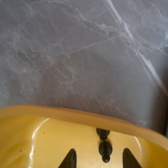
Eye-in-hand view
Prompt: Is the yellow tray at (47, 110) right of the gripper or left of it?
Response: My answer: left.

